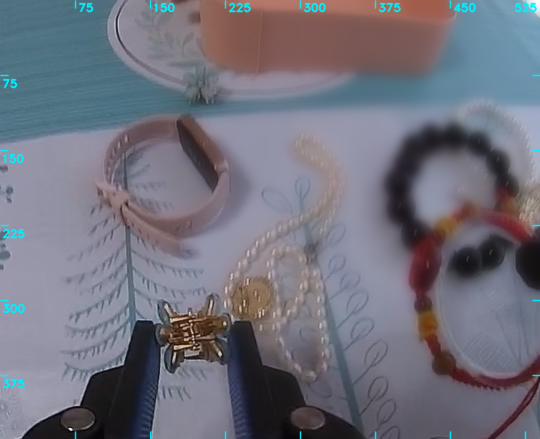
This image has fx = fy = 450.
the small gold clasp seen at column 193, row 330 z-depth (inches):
4.8
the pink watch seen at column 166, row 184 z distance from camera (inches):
8.8
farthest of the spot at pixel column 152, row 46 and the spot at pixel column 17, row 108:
spot at pixel column 152, row 46
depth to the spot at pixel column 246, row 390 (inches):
3.5
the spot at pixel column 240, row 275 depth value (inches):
7.7
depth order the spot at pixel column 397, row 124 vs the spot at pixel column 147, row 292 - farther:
spot at pixel column 397, row 124
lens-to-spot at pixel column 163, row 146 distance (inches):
9.3
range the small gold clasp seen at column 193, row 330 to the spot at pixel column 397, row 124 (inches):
7.7
